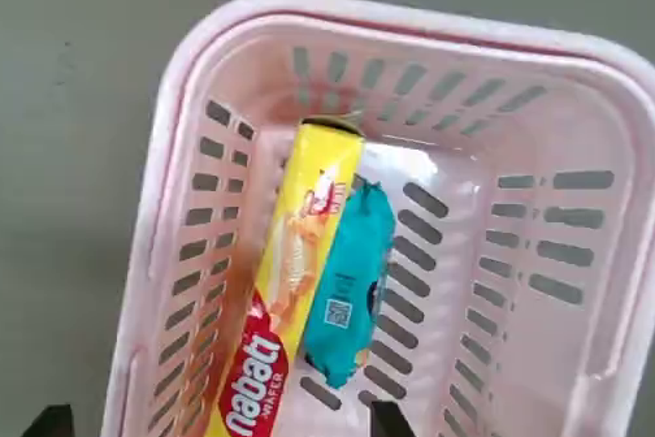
State the distance between the gripper fingertips and the teal packet seen at column 343, row 312.
15.5 cm
State the distance between the gripper fingertips and the yellow packet seen at column 322, row 163.
13.3 cm
State the distance between the gripper fingertips and the pink slotted plastic basket seen at column 516, row 152.
22.0 cm
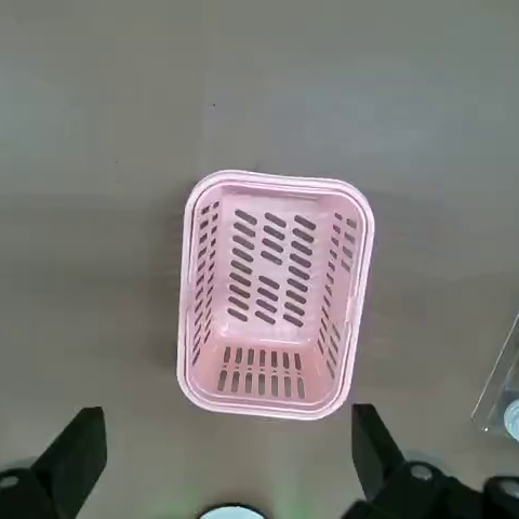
State the distance between the gripper fingertips and the pink basket seen at column 277, row 248.
44.6 cm
